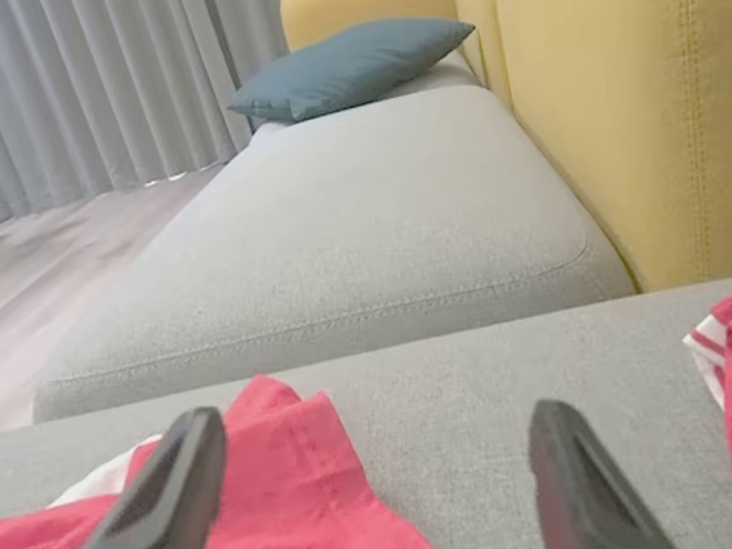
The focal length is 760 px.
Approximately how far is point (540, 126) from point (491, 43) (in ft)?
2.14

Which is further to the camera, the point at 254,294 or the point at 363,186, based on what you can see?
the point at 363,186

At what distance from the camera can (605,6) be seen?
2.041 ft

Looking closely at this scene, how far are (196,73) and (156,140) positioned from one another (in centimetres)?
39.8

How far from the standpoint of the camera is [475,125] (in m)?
1.15

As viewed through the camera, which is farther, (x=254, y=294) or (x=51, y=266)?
(x=51, y=266)

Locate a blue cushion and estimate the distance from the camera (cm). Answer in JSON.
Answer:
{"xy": [343, 60], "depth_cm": 175.6}

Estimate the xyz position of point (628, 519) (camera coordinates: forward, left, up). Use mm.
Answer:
(84, -30, -28)

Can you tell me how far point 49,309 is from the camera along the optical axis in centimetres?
220.7

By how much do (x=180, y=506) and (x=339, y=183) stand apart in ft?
2.86

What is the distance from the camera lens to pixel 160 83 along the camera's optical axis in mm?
3835

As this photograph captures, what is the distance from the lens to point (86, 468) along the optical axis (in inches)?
15.68

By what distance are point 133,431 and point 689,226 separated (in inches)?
16.39

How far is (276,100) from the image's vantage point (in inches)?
70.38

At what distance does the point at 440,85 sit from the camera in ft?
5.76

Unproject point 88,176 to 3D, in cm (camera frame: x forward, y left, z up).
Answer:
(400.7, 143.7, 50.2)

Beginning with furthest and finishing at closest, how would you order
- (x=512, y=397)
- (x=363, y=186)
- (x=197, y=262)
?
(x=363, y=186), (x=197, y=262), (x=512, y=397)

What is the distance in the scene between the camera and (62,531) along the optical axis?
0.28 m
